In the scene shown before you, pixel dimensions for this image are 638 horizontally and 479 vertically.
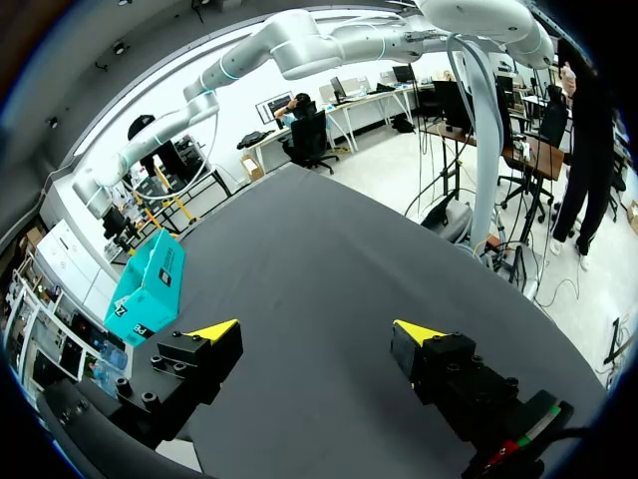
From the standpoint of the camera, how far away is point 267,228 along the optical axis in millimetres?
676

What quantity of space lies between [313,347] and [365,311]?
11.0cm

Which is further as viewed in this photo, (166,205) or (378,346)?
(166,205)

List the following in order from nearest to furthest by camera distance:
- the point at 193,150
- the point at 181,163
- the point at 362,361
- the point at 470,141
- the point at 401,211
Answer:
the point at 362,361
the point at 470,141
the point at 401,211
the point at 181,163
the point at 193,150

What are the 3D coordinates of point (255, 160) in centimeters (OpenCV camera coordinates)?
(-90.2, -123.6, 281.8)

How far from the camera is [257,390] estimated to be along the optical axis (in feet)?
0.977

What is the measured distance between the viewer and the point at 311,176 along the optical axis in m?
0.866

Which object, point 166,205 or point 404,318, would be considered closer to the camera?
point 404,318

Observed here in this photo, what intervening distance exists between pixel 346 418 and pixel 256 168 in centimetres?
276.2

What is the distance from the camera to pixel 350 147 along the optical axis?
119.99 inches

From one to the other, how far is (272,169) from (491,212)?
3.085 m

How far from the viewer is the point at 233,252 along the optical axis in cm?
64.9

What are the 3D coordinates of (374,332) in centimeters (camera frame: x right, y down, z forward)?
(9.3, 14.4, 31.5)

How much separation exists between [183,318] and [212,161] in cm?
292.1

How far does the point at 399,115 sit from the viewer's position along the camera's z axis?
3614mm

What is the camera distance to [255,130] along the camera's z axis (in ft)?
9.104

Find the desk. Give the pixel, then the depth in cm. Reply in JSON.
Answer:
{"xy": [329, 259], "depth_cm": 47.2}

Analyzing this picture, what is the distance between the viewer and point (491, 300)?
256mm
